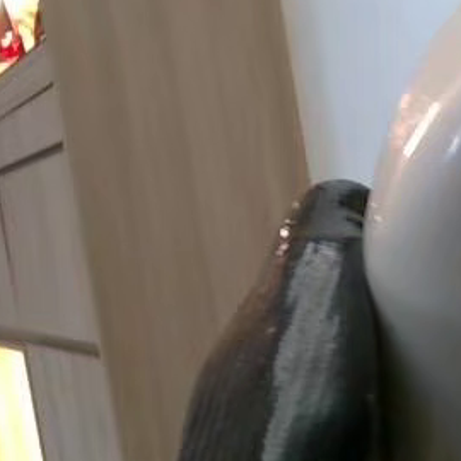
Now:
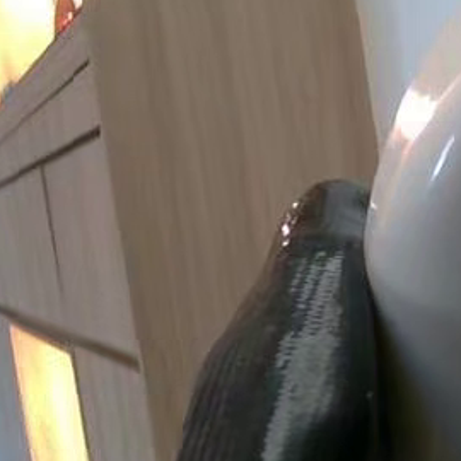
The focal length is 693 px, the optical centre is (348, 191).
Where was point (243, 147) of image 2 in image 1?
[188, 161]
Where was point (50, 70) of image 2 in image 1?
[5, 90]
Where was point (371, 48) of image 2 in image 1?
[300, 73]
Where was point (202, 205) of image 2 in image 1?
[152, 212]
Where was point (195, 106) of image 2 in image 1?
[145, 124]
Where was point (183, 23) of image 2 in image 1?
[134, 50]
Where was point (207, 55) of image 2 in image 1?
[155, 79]
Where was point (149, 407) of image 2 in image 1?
[106, 392]
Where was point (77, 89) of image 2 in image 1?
[36, 109]
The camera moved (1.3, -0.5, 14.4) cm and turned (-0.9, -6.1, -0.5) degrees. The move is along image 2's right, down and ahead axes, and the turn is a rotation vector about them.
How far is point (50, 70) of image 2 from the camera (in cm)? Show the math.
Same point in image 1: (5, 90)
Lens distortion: small
Without the rotation = (5, 90) rotated by (0.9, 6.1, 0.5) degrees = (93, 81)
Shift in x = 93 - 50 = 43 px
Pixels from centre = 93 - 348 = -255 px
Depth = (focal length * move right - pixels from centre * move ahead) / shift = (693 * 1.3 - (-255) * 14.4) / 43 = (900.9 - (-3672)) / 43 = 4572.9 / 43 = 106.3 cm
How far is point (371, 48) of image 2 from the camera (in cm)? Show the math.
Same point in image 1: (300, 73)
Lens distortion: small
Without the rotation = (300, 73) rotated by (0.9, 6.1, 0.5) degrees = (375, 62)
Shift in y = 62 - 48 = 14 px
Pixels from centre = 62 - 191 = -129 px
Depth = (focal length * move down - pixels from centre * move ahead) / shift = (693 * (-0.5) - (-129) * 14.4) / 14 = (-346.5 - (-1857.6)) / 14 = 1511.1 / 14 = 107.9 cm
